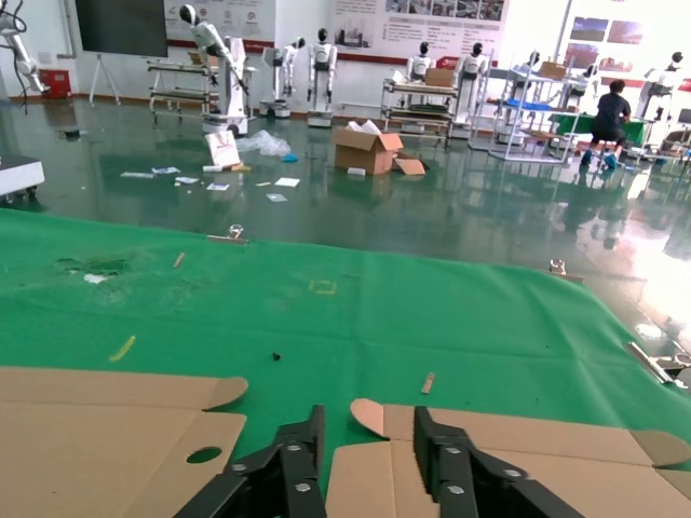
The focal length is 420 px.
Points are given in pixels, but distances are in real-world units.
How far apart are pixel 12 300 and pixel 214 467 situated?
40.3 cm

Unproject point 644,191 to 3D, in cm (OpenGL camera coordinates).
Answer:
(323.5, 76.8, -457.0)

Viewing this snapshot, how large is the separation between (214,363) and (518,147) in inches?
229.26

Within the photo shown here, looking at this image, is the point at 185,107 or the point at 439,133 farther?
the point at 185,107

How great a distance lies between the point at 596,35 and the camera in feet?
17.309

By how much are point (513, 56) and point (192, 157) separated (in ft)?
14.283

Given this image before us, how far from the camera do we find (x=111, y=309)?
0.529 m

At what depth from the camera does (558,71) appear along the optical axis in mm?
4947

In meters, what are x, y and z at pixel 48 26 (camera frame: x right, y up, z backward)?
(-4.286, 3.369, -5.984)

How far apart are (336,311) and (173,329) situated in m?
0.205

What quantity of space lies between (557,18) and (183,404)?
21.598ft

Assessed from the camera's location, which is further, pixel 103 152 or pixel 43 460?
pixel 103 152

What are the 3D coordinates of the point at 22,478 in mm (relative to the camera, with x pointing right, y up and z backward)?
(-228, -152, -294)

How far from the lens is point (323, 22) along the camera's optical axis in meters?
6.020

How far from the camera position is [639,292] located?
2523mm

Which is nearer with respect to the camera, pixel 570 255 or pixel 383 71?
pixel 570 255

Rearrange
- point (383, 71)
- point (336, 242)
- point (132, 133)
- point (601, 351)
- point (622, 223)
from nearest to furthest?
1. point (601, 351)
2. point (336, 242)
3. point (622, 223)
4. point (132, 133)
5. point (383, 71)

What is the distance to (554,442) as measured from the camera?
1.245 ft

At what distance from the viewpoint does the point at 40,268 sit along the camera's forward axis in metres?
0.607

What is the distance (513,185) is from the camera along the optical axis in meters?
4.366

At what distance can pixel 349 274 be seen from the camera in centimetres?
66.9

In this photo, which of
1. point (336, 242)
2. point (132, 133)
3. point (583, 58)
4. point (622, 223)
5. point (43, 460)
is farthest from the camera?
point (583, 58)

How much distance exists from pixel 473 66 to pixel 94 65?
18.177 feet
